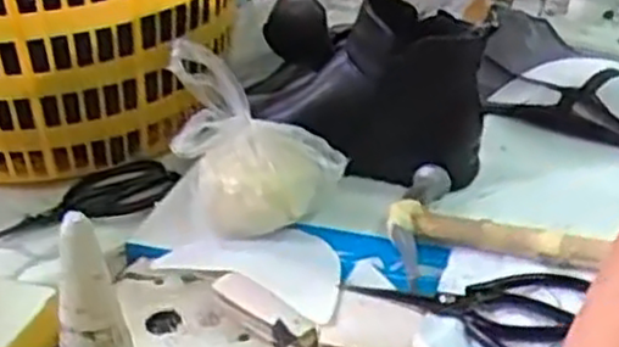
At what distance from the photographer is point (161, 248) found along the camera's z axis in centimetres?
69.1

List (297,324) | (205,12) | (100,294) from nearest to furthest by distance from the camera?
(100,294)
(297,324)
(205,12)

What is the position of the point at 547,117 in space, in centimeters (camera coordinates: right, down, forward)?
(22.1, -5.2, 81.1)

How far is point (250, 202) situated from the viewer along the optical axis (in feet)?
2.168

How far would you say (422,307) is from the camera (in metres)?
0.597

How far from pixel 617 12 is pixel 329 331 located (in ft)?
1.975

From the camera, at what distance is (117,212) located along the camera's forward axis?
2.476 ft

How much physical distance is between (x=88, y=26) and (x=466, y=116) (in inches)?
12.90

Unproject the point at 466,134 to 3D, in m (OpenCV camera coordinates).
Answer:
(0.129, -0.032, 0.720)

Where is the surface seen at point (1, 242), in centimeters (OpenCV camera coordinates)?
(-25.8, 5.8, 73.1)

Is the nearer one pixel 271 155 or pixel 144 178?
pixel 271 155

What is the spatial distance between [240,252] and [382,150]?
0.495ft

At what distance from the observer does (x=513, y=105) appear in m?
0.833

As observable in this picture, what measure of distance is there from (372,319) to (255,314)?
80mm

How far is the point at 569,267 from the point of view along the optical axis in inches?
24.83

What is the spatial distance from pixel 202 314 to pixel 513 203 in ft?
0.934

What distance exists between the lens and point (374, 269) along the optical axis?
0.645 metres

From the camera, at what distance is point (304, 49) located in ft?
3.001

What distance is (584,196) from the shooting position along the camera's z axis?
0.746 m

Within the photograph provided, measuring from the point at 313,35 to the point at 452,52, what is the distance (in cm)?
27.0

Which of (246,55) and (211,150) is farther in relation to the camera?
(246,55)

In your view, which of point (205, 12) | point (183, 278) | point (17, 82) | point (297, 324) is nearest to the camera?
point (297, 324)

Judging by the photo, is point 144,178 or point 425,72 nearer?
point 425,72
